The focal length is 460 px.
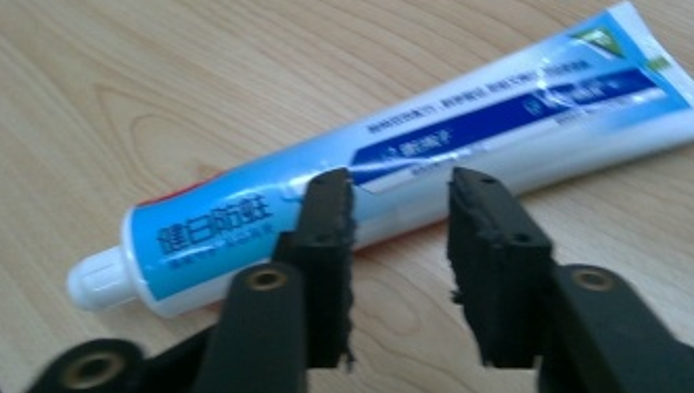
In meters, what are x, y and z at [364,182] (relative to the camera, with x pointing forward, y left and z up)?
(0.132, -0.005, 0.004)

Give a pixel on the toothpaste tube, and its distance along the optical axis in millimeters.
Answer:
(410,151), 133 millimeters

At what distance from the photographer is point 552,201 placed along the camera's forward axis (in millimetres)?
151

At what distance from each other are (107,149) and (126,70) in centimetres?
4.1

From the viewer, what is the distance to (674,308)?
0.133 m

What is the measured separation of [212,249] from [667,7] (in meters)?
0.191

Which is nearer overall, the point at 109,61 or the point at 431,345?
the point at 431,345

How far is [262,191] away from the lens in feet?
0.432

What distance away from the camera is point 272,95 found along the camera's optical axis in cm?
18.8

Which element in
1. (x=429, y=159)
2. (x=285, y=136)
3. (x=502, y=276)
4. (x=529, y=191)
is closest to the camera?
(x=502, y=276)

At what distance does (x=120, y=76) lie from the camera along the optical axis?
208 millimetres

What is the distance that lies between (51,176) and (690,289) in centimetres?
23.8

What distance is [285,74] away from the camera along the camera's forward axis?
0.629 feet

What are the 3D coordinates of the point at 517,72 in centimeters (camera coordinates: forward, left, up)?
(14.5, -5.6, 4.1)

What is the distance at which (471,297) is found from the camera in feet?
0.283

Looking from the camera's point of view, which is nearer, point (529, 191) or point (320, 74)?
point (529, 191)

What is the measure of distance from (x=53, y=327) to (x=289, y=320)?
0.482ft

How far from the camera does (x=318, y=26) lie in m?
0.198
